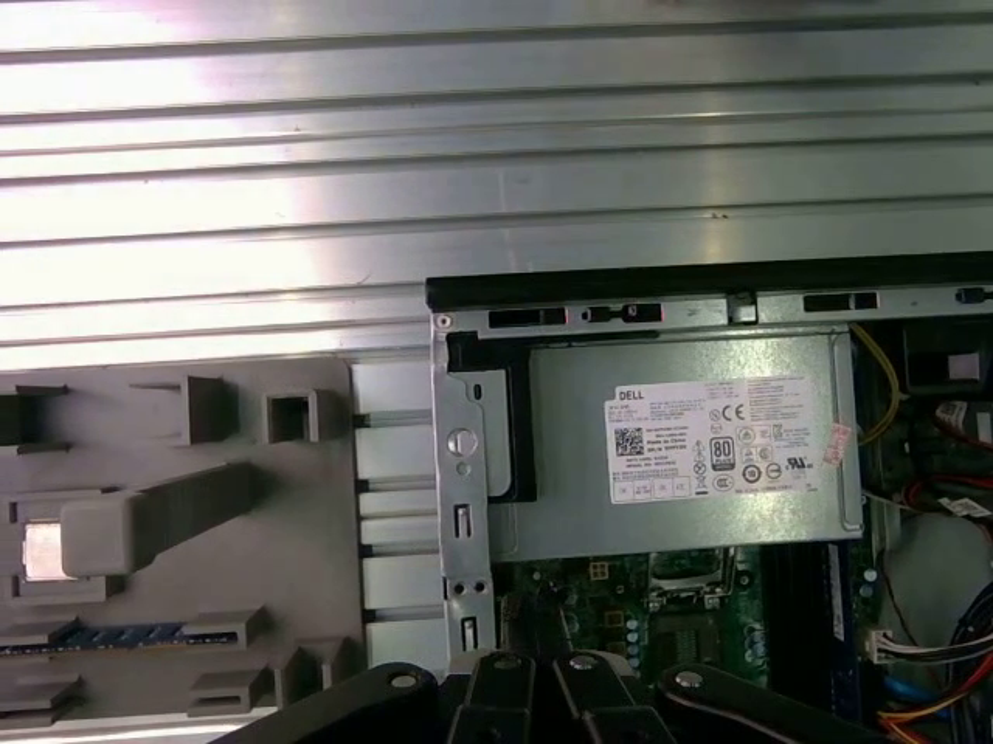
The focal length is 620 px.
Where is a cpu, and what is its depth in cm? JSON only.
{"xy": [45, 546], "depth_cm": 35.4}
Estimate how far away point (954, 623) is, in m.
0.376
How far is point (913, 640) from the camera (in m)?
0.354
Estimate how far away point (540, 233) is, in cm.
38.6
